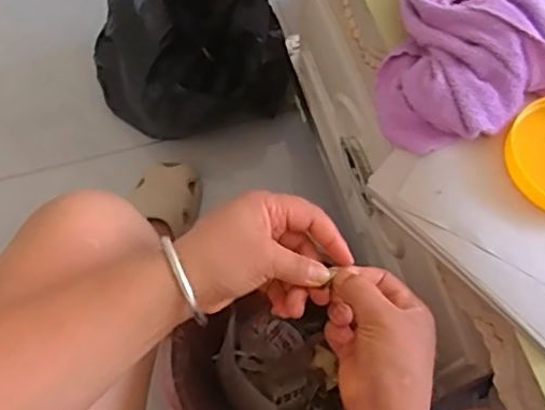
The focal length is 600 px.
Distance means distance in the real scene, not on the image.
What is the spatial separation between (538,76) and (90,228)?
0.36 meters

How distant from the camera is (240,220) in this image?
1.342 ft

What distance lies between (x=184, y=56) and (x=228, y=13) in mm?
102

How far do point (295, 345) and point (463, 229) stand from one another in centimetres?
34.5

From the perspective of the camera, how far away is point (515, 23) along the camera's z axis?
43.7 cm

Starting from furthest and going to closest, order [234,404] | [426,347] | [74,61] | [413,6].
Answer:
[74,61]
[234,404]
[413,6]
[426,347]

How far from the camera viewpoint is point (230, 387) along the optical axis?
2.308 feet

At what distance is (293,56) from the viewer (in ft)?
3.12

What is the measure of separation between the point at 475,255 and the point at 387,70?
173 mm

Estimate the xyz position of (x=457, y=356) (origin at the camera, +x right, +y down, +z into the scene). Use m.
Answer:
(0.190, 0.156, 0.602)

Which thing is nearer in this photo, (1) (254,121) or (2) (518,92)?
(2) (518,92)

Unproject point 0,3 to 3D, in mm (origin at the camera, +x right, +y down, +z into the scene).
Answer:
(-627, -465, 1431)

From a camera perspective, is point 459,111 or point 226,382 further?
point 226,382

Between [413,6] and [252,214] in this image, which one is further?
[413,6]

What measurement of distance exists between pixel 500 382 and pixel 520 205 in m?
0.13

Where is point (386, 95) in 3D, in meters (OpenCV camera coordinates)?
(0.094, -0.090, 0.488)

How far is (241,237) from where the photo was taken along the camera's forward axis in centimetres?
40.3

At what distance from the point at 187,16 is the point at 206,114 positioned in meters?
0.15

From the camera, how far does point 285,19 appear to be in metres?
1.15

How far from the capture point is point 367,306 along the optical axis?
39.4cm

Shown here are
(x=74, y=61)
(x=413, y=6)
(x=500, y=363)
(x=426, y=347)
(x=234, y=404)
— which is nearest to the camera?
(x=426, y=347)

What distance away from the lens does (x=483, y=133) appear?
1.456ft

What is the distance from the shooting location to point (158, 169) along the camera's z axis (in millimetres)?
973
